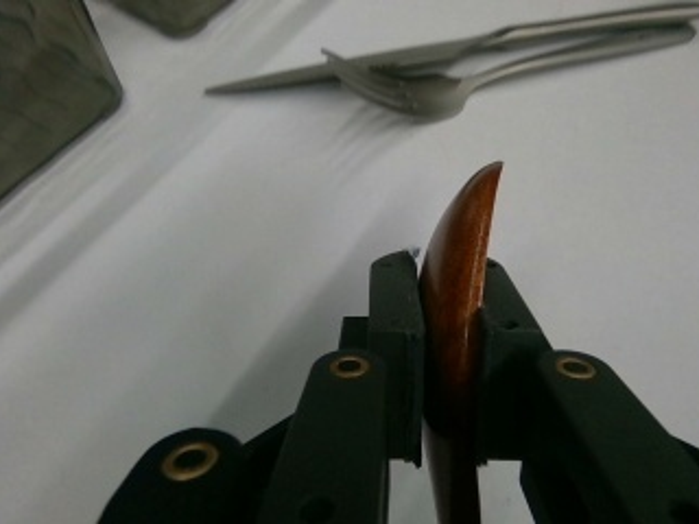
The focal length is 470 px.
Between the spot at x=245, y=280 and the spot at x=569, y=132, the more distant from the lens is the spot at x=569, y=132.
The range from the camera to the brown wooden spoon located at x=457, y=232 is 87 mm.
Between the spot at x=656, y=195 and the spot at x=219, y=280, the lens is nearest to the spot at x=219, y=280.
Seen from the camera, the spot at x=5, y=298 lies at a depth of 142 mm.
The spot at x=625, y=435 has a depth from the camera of 52 mm.
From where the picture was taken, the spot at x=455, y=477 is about 76 mm away.
